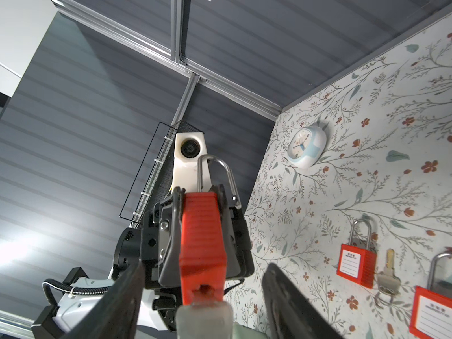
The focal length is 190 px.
how long is the thing, the red padlock located at [357, 259]
In inches, please. Tell me briefly.
Answer: My estimate is 3.6 inches.
How far do you reckon the small clock located at [308, 143] is from the red padlock located at [357, 259] (inches)? Tell me briefly.
Answer: That's roughly 10.1 inches.
Guess how far the red padlock located at [357, 259] is from the lens. In inches, please. Tell me briefly.
Answer: Maybe 10.5 inches.
